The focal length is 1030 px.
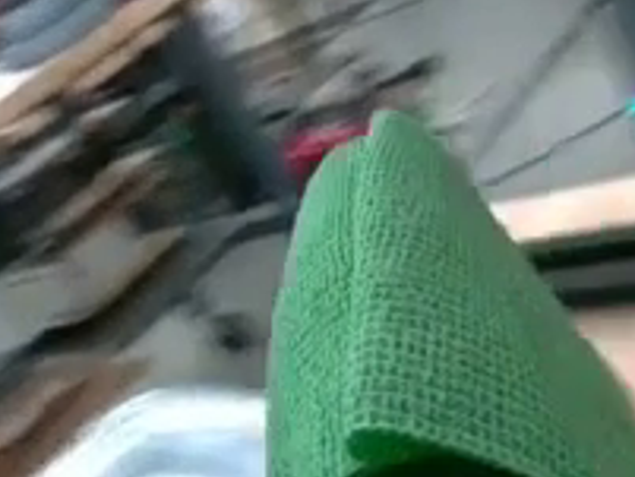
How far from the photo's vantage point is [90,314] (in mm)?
2716

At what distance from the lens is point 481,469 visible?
0.097m

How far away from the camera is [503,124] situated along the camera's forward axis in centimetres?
354.3

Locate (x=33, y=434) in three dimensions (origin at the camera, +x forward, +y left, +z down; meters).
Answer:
(2.211, 0.635, 0.435)

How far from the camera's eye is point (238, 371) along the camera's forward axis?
3128 mm

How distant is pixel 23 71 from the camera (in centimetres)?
214.6

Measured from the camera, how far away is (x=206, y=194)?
3032 mm

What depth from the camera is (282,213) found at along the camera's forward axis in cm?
276.9

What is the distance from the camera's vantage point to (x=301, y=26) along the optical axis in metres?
4.351

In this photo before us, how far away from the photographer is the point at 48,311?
2738mm
